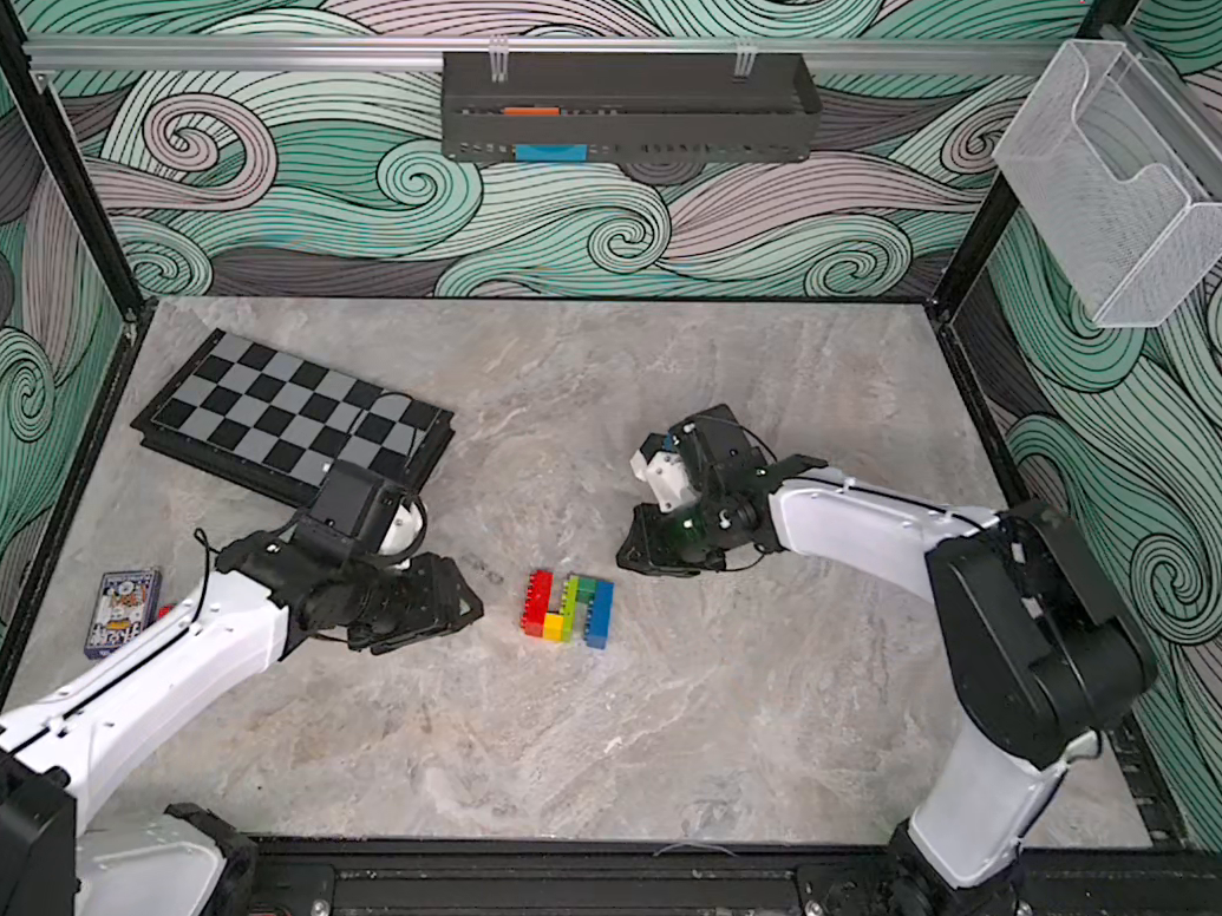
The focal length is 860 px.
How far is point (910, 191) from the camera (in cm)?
114.0
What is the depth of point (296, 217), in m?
1.169
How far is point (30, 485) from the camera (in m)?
1.026
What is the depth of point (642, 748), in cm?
84.2
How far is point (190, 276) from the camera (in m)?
1.251
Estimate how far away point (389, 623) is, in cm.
72.4
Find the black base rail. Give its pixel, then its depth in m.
(335, 907), 0.752 m
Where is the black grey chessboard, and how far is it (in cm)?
(260, 414), 106.4 cm
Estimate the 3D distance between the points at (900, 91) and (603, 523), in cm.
62.8
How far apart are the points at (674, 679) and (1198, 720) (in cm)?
50.0
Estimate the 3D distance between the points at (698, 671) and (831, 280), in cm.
63.9
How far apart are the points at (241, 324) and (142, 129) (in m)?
0.290
